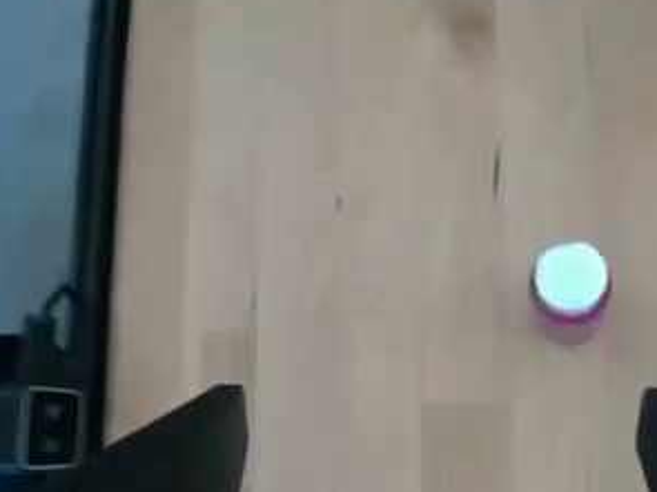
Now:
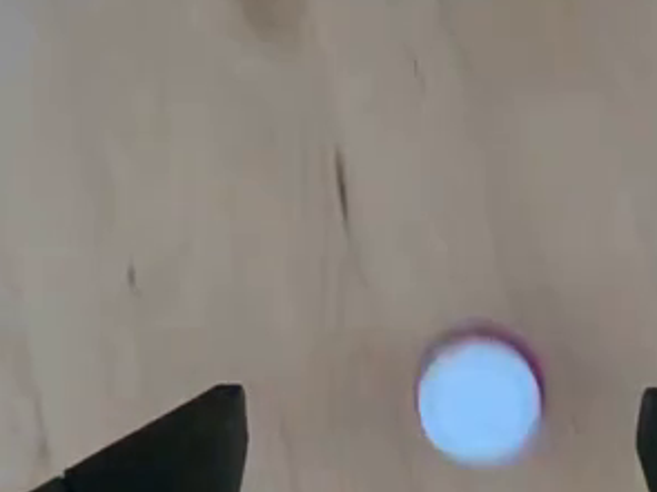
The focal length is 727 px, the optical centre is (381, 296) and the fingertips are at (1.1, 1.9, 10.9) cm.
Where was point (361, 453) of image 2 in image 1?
[471, 344]
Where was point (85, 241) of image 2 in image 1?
[312, 175]
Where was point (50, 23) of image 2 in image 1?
[320, 32]
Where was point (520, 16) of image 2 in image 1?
[642, 80]
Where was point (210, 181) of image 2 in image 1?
[406, 151]
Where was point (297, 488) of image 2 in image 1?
[421, 361]
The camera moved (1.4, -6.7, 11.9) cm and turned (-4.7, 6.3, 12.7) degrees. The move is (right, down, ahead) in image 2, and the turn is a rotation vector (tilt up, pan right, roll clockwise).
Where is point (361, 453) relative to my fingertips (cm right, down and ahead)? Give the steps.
Match in image 1: (471, 344)
Lens distortion: small
Corrected for the turn = (471, 344) rotated by (4.7, -6.3, -12.7) degrees = (393, 273)
Parallax in y = 273 - 453 = -180 px
Pixels from centre = 273 - 296 = -23 px
Depth = (focal length * move down - pixels from centre * move ahead) / parallax = (727 * (-6.7) - (-23) * 11.9) / (-180) = (-4870.9 - (-273.7)) / (-180) = -4597.2 / (-180) = 25.5 cm
Right of the camera = (x - centre x) * depth / focal length = (361 - 381) * 25.5 / 727 = -0.7 cm
Down from the camera = (y - centre y) * depth / focal length = (453 - 296) * 25.5 / 727 = 5.5 cm
Offset = (right, down, depth) - fingertips = (-0.7, 5.5, 25.5) - (1.1, 1.9, 10.9) = (-1.8, 3.6, 14.6) cm
Between the fingers? no
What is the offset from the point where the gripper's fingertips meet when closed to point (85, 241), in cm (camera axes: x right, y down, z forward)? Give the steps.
Match in image 1: (312, 175)
Lens distortion: small
Corrected for the turn = (312, 175) rotated by (4.7, -6.3, -12.7) degrees = (196, 138)
Parallax in x = 196 - 85 = 111 px
Pixels from centre = 196 - 381 = -185 px
Depth = (focal length * move right - pixels from centre * move ahead) / parallax = (727 * 1.4 - (-185) * 11.9) / 111 = (1017.8 - (-2201.5)) / 111 = 3219.3 / 111 = 29.0 cm
Right of the camera = (x - centre x) * depth / focal length = (85 - 381) * 29.0 / 727 = -11.8 cm
Down from the camera = (y - centre y) * depth / focal length = (241 - 296) * 29.0 / 727 = -2.2 cm
Offset = (right, down, depth) - fingertips = (-11.8, -2.2, 29.0) - (1.1, 1.9, 10.9) = (-12.9, -4.1, 18.1) cm
Between the fingers? no
